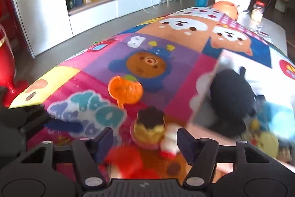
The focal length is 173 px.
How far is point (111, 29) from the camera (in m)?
1.612
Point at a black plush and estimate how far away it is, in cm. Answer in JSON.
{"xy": [230, 96], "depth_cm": 23.5}
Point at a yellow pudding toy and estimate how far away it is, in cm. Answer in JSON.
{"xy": [149, 128], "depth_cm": 21.8}
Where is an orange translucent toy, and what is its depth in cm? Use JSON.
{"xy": [124, 91], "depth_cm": 28.5}
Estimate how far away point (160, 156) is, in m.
0.229
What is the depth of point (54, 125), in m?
0.215
